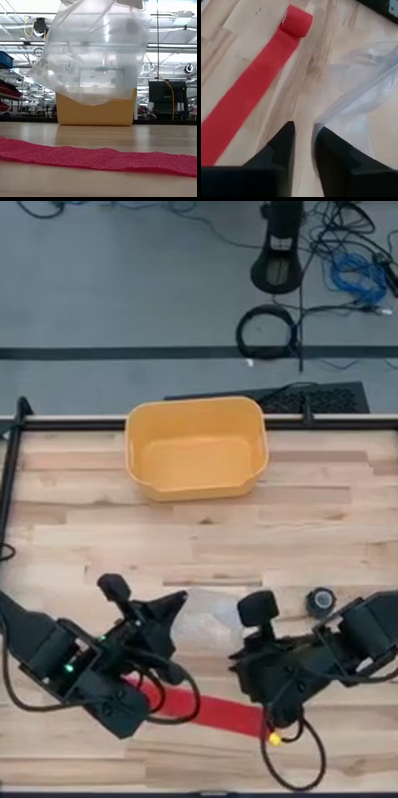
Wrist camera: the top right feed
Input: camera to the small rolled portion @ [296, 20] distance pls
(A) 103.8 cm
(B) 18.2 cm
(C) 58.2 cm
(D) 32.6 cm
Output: D
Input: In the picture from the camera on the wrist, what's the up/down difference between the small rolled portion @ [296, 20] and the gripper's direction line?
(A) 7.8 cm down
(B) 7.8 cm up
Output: B
